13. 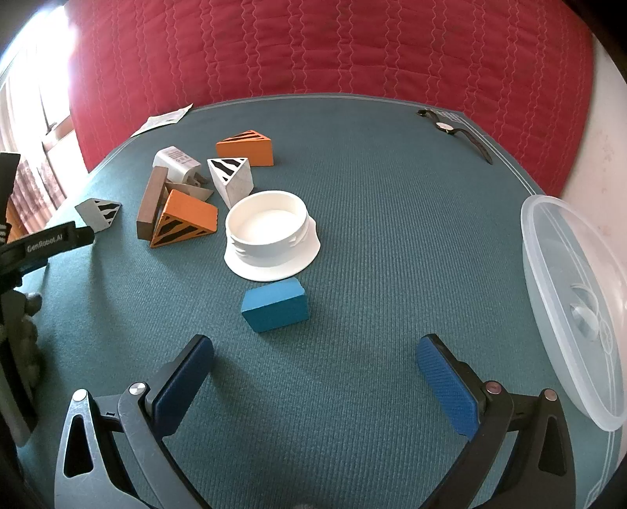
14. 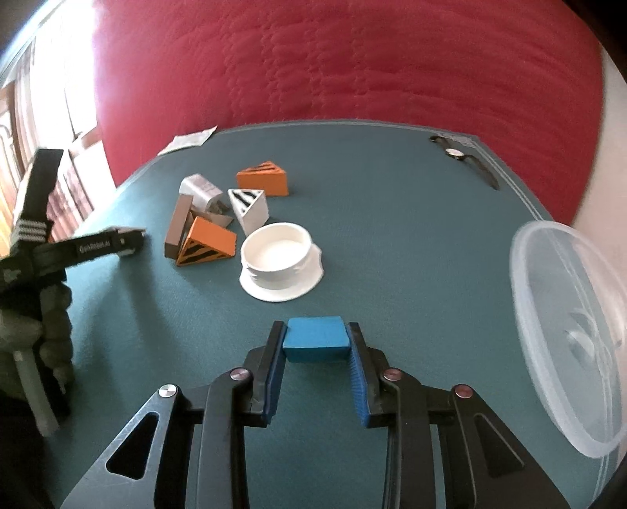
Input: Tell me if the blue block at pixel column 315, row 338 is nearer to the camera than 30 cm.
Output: yes
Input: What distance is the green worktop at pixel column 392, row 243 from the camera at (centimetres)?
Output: 19
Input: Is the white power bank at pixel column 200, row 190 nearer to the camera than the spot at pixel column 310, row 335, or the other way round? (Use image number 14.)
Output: spot at pixel column 310, row 335
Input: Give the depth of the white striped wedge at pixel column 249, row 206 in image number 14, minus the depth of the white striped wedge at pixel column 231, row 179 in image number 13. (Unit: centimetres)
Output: 4
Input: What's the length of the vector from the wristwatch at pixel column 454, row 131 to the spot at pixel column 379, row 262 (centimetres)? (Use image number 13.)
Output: 30
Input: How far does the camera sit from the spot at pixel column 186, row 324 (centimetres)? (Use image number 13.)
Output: 12
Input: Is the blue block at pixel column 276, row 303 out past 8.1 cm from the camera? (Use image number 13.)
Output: yes
